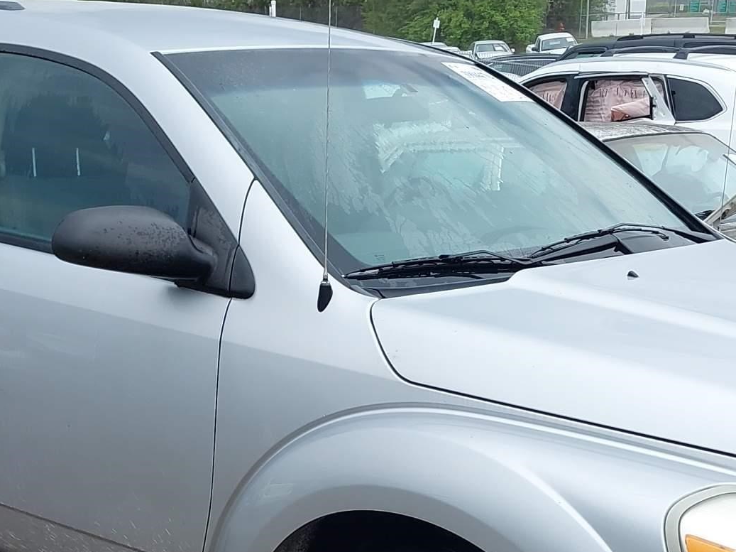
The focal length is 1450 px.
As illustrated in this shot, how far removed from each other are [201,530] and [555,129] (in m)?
1.74

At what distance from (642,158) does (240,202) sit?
14.2 ft

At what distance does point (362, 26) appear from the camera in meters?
5.00

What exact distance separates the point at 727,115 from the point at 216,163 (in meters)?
9.24

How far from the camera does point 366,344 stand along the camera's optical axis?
3.08m

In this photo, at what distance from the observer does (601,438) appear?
2.74m

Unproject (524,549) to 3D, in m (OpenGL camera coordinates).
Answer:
(0.29, -0.51, -2.70)

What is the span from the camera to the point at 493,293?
323 centimetres

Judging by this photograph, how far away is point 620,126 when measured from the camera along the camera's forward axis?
9.05 metres

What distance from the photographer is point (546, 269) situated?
134 inches

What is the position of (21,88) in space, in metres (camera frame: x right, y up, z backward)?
(-0.93, 0.50, -3.96)

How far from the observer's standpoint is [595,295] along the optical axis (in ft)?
10.7

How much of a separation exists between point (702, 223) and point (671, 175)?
3.19 m

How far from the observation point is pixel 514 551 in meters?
2.72

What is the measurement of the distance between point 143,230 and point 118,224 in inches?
2.2

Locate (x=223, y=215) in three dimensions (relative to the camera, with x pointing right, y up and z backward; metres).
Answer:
(-0.33, 0.14, -3.37)

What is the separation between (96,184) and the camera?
3.70m

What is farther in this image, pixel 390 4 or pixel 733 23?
pixel 733 23

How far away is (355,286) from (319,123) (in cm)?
65

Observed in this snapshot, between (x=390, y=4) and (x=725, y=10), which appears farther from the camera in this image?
(x=725, y=10)
